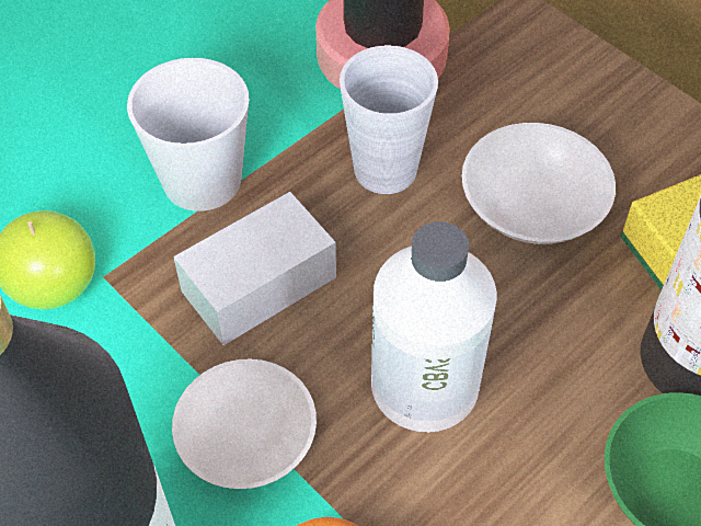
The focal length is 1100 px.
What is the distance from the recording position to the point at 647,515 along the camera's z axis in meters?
0.647

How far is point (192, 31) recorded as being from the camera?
889mm

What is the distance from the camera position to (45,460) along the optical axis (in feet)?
1.317

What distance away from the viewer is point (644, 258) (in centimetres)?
74.8

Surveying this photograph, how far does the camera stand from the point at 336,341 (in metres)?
0.722

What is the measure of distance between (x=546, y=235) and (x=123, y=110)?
13.03 inches

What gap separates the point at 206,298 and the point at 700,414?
1.020 ft

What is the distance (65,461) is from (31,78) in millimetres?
521

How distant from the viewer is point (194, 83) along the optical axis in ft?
2.516

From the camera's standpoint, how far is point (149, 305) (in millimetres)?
738

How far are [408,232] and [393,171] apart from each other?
0.044 m

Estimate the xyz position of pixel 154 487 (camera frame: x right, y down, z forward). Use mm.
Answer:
(-87, 100, 492)

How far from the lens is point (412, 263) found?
588mm

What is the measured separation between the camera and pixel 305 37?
34.81 inches

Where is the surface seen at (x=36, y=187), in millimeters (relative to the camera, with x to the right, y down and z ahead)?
(-225, -54, 796)

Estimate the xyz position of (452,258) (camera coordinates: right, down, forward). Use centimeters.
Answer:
(5.3, -0.3, 57.5)

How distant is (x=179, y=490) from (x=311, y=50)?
378mm
